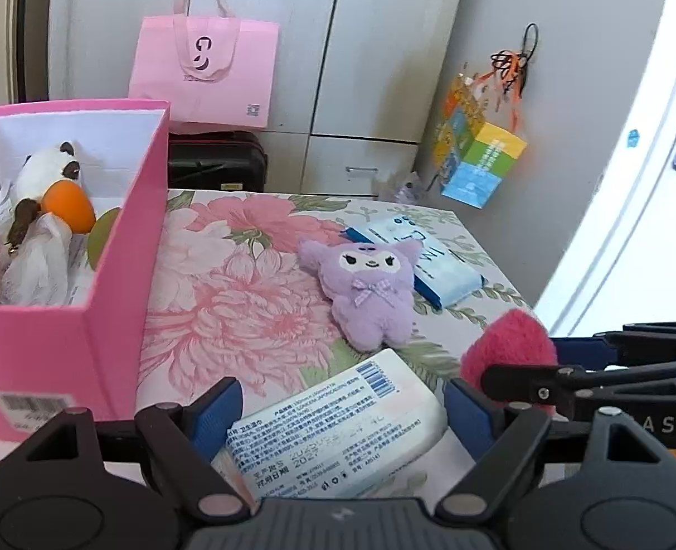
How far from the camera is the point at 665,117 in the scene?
1.685 ft

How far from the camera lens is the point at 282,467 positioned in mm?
117

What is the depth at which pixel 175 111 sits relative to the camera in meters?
0.785

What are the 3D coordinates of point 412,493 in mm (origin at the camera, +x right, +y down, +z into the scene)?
(43, 124, 212)

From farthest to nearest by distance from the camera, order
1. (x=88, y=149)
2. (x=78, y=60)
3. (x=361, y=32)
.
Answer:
1. (x=361, y=32)
2. (x=78, y=60)
3. (x=88, y=149)

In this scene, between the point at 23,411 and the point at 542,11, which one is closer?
the point at 23,411

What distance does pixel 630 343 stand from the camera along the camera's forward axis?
0.621 ft

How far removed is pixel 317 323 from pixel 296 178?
90.4 centimetres

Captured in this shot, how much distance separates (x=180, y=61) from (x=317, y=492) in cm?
89.5

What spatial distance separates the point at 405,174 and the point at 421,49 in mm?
391

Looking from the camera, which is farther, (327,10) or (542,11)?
(327,10)

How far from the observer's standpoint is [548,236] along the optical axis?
719 mm

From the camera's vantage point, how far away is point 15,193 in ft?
0.883

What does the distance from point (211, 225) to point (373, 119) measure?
84.4 centimetres

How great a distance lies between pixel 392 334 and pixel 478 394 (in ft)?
0.565

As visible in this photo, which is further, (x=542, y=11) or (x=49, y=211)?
(x=542, y=11)

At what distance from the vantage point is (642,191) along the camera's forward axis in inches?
23.71

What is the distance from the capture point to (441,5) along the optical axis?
0.925 meters

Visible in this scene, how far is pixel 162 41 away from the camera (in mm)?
737

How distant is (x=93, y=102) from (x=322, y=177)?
0.887 meters

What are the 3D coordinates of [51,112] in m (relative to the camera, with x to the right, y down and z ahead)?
(-0.274, -0.158, 0.307)

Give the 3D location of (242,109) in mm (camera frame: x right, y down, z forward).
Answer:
(-204, -355, 824)

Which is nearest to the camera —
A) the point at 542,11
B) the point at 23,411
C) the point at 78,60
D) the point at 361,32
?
the point at 23,411
